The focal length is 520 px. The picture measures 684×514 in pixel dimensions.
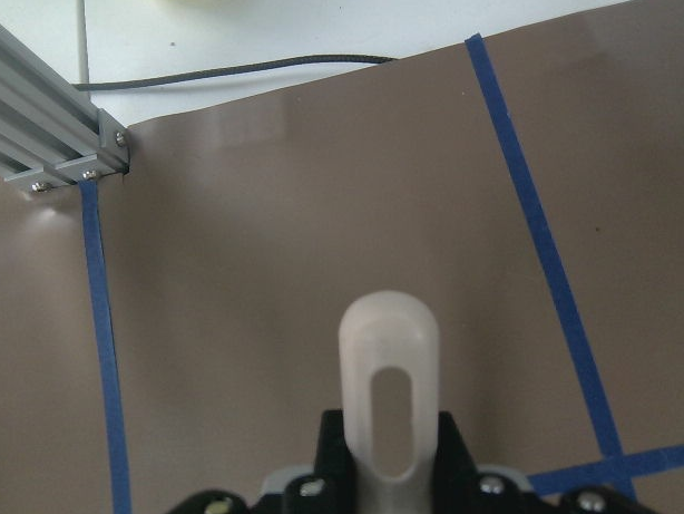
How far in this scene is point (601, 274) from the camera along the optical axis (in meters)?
0.26

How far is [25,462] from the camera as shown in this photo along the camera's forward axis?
28.3cm

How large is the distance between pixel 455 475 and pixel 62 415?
9.72 inches

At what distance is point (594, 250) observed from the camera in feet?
0.87

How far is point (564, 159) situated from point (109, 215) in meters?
0.26

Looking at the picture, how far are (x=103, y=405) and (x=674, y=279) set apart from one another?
0.31 m

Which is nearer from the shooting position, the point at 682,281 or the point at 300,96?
the point at 682,281

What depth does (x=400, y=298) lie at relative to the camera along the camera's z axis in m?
0.14

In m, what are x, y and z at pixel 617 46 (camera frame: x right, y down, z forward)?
(0.155, -0.118, 0.288)

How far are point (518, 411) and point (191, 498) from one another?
18.8cm

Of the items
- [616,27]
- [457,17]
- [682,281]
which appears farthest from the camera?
[457,17]

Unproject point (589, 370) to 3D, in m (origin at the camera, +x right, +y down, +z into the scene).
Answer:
(0.122, 0.056, 0.252)

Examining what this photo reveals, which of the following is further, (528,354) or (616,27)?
(616,27)

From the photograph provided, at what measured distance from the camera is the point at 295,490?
0.369 feet

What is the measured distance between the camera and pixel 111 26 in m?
0.43

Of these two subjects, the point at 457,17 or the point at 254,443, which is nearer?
the point at 254,443

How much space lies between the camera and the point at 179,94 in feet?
1.32

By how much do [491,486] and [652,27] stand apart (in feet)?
0.95

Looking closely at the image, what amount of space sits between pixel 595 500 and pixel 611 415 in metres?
0.17

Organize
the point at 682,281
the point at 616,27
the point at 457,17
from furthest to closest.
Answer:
1. the point at 457,17
2. the point at 616,27
3. the point at 682,281

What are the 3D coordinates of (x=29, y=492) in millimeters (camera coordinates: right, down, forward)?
(-169, 127, 279)

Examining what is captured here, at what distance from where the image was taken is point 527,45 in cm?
29.6

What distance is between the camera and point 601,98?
11.13 inches
